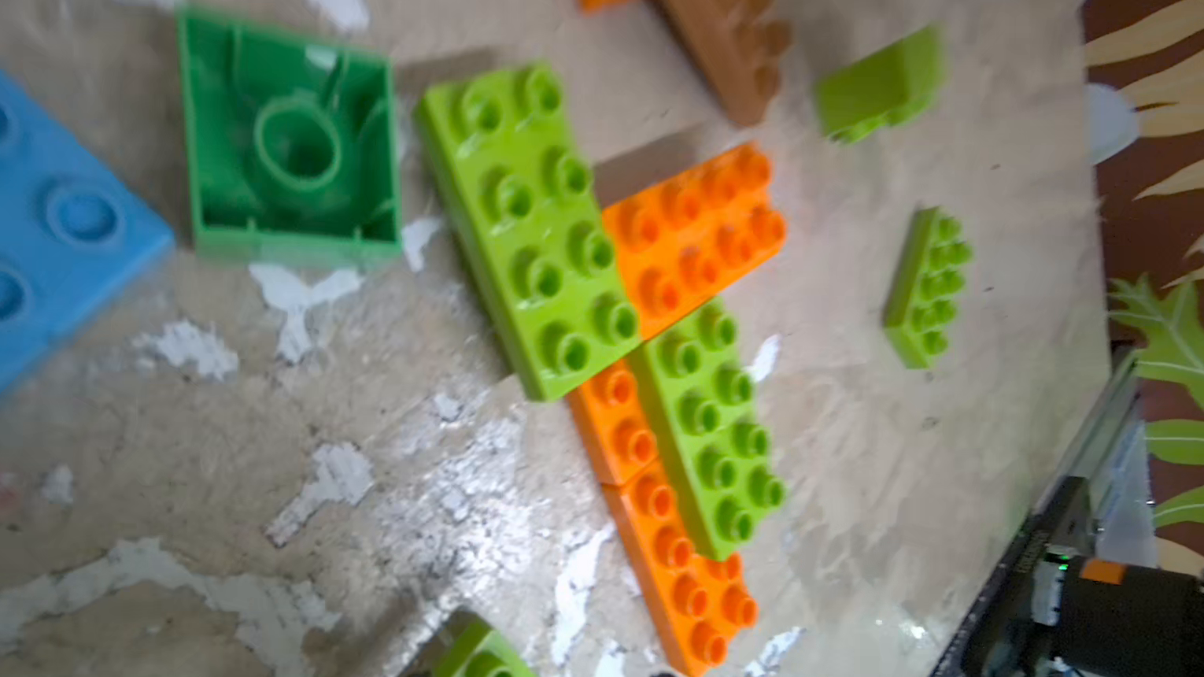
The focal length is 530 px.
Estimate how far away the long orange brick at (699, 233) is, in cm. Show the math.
Actual size ≈ 3.0 cm
Edge pixels: (673, 178), (724, 287)
Apparent size = √((724 - 673)² + (287 - 178)²) = 120 px
Distance from the camera = focal length · actual size / apparent size = 530 · 3.0 / 120 = 13.2 cm
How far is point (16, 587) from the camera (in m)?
0.085
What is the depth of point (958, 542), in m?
0.283
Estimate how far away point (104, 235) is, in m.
0.082
